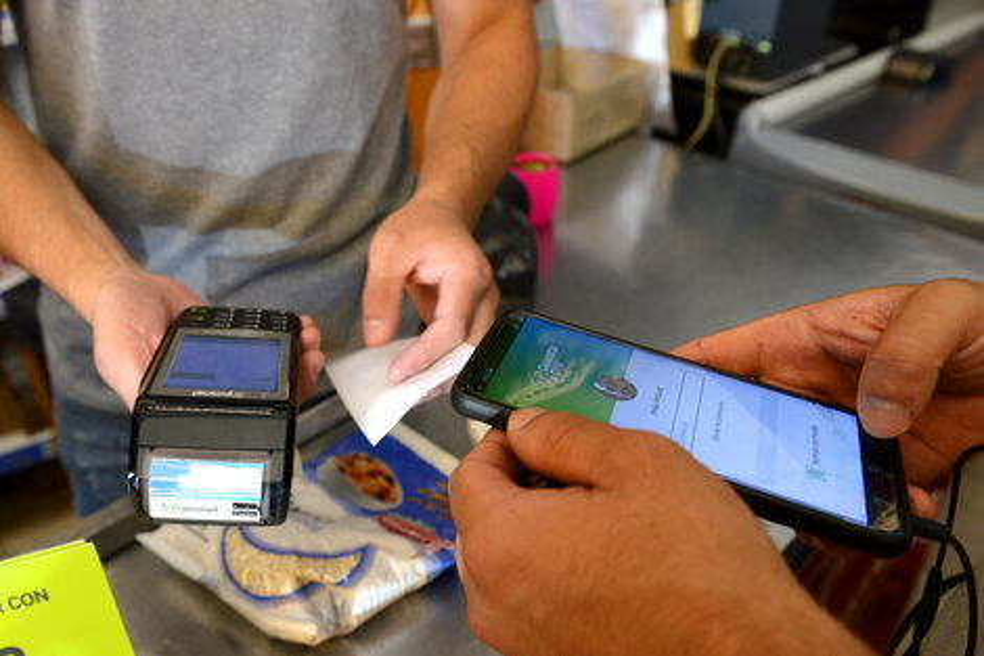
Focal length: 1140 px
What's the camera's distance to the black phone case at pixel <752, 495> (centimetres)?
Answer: About 34.2 centimetres.
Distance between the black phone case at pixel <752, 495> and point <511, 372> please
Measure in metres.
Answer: That's roughly 0.085 metres.
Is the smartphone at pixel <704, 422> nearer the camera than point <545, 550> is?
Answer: no
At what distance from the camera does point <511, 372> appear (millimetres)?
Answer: Roughly 371 millimetres from the viewpoint.
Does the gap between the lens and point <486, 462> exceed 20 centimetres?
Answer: yes
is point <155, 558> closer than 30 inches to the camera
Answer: yes
